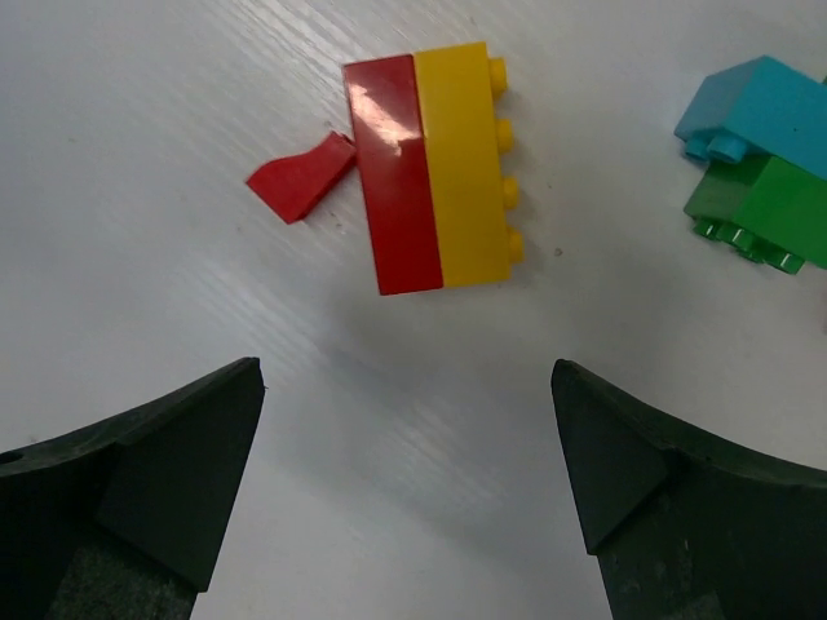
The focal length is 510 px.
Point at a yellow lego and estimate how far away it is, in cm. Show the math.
Pixel: (460, 83)
Endpoints: (457, 46), (487, 282)
Span in the image = √((487 − 457)² + (282 − 46)²) = 238 px
True span ≈ 6.3 cm
Distance from the camera = focal length × true span / span in the image = 510 × 6.3 / 238 = 13.5 cm
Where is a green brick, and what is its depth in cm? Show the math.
Pixel: (763, 206)
Endpoints: (745, 258), (791, 165)
Span in the image = √((791 − 745)² + (258 − 165)²) = 104 px
True span ≈ 2.9 cm
Distance from the camera = focal length × true span / span in the image = 510 × 2.9 / 104 = 14.2 cm
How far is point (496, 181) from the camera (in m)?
0.137
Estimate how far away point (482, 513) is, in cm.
20.2
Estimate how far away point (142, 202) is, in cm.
17.6
